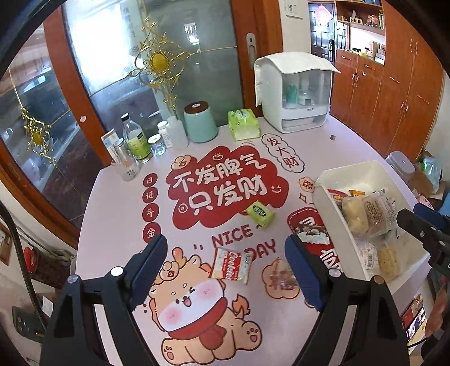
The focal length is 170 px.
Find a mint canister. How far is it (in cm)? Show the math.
Pixel: (200, 122)
Edge pixels: (185, 127), (213, 118)
Apparent span = √((213 - 185)² + (127 - 118)²) = 29 px
True span ≈ 10.4 cm
Depth = focal length × true span / apparent span = 170 × 10.4 / 29 = 61.0 cm
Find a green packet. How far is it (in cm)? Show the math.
Pixel: (259, 213)
Edge pixels: (253, 221), (267, 207)
Apparent span = √((267 - 253)² + (221 - 207)²) = 20 px
True span ≈ 4.5 cm
Depth = focal length × true span / apparent span = 170 × 4.5 / 20 = 38.2 cm
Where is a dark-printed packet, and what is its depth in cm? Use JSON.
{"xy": [311, 235], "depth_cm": 32.9}
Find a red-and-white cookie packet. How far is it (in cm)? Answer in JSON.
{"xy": [231, 265], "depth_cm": 32.5}
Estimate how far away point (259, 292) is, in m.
0.294
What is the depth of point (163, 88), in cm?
53.6
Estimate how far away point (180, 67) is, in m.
0.501
